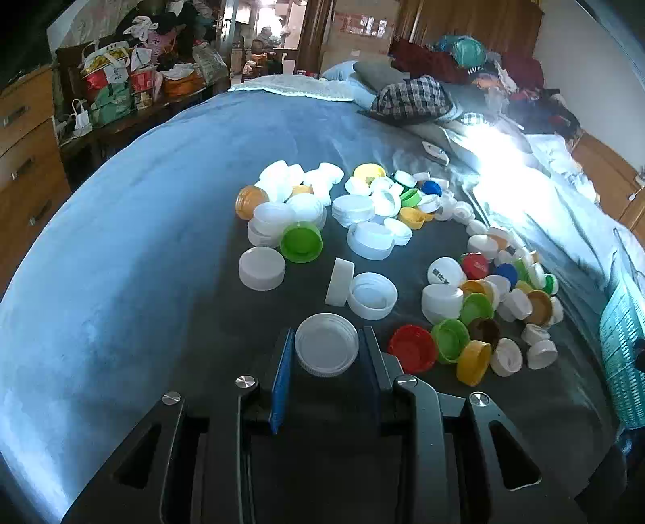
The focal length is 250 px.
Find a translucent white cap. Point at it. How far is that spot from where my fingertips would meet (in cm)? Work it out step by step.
Where the fingertips would meet: at (322, 337), depth: about 13.1 cm
Translucent white cap: at (327, 345), depth: about 11.7 cm
Ahead = object depth - fingertip depth = 11.7 - 13.1 = -1.4 cm
Right of the fingertips: about 0.2 cm
Down from the fingertips: about 0.1 cm
Total distance = sqrt(ahead^2 + right^2 + down^2) = sqrt((-1.4)^2 + 0.2^2 + 0.1^2) = 1.4 cm
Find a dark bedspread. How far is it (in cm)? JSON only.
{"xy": [161, 242], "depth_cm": 16.5}
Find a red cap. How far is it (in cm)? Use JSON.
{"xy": [412, 348], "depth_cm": 13.7}
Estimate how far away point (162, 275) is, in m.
0.147
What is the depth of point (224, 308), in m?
0.142
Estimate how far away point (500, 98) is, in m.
1.004
